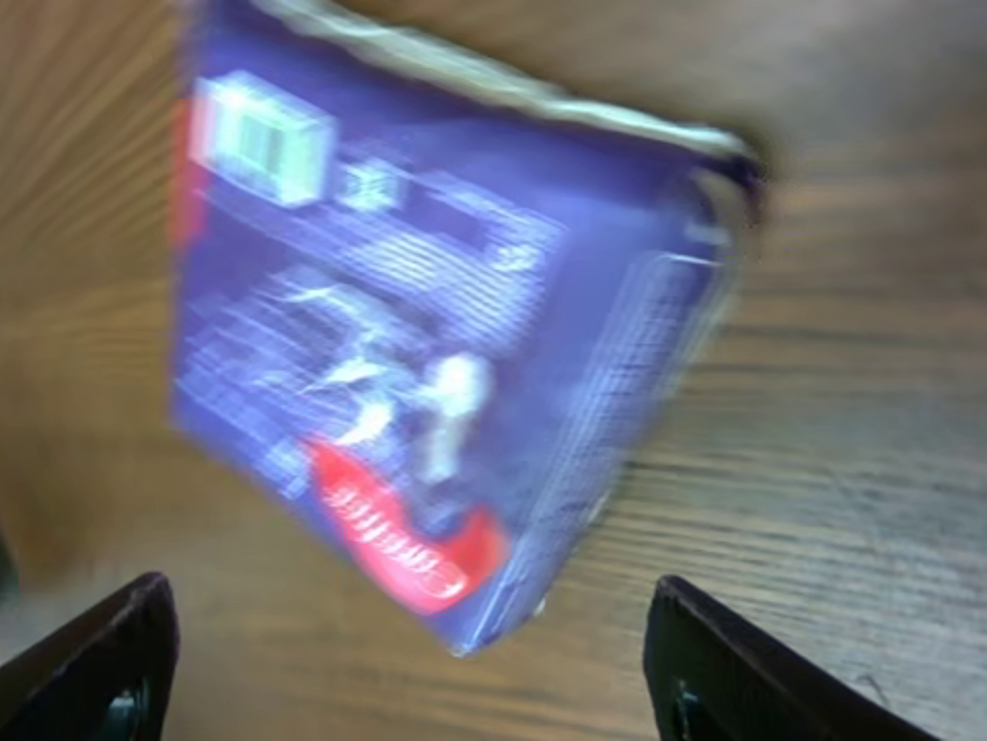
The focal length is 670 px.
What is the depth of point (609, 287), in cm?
11.1
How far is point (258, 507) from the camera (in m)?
0.29
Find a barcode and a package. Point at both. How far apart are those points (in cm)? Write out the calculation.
Barcode: at (270, 143), depth ≈ 14.2 cm
Package: at (461, 235), depth ≈ 12.3 cm
Offset across the image ≈ 4.6 cm
Depth offset = 14.2 - 12.3 = 1.9 cm
Straight-line distance = √(offset across the image² + depth offset²) = √(4.6² + 1.9²) = 5.0 cm
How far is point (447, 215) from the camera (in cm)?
12.3
